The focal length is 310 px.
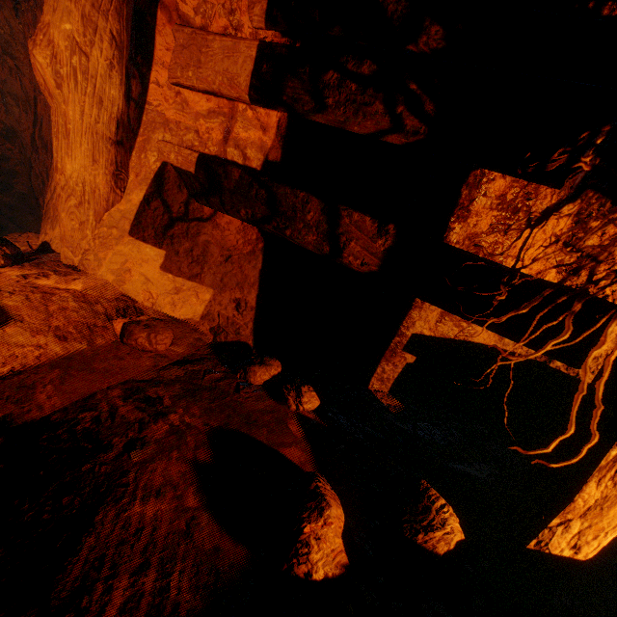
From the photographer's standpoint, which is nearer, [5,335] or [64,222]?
[5,335]

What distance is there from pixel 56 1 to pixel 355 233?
166 cm

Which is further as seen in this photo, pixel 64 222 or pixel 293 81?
pixel 64 222

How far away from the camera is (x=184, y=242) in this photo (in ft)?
5.78

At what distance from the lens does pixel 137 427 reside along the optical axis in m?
1.28

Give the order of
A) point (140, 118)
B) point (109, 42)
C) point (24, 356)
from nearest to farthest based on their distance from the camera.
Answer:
point (24, 356)
point (109, 42)
point (140, 118)

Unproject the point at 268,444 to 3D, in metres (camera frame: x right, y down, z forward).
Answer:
(-0.18, 0.61, 1.38)

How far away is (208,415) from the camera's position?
143cm

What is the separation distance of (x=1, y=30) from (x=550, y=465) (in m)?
5.02

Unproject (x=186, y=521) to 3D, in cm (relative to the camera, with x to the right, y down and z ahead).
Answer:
(-41, 71, 103)

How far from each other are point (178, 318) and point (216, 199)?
0.73 m

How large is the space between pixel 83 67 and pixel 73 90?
0.38ft

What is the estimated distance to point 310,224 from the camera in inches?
56.2

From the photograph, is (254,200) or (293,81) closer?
(293,81)

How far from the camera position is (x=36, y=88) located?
9.67 feet

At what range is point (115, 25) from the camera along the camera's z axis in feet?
4.77

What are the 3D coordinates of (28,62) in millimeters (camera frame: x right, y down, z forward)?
(-2587, -2275, 2850)

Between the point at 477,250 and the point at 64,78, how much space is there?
2.18 m

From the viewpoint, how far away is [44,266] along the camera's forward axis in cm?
178

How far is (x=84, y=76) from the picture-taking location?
147 cm

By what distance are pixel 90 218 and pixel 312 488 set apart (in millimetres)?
1828

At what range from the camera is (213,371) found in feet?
5.57

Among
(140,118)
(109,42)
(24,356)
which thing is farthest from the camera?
(140,118)
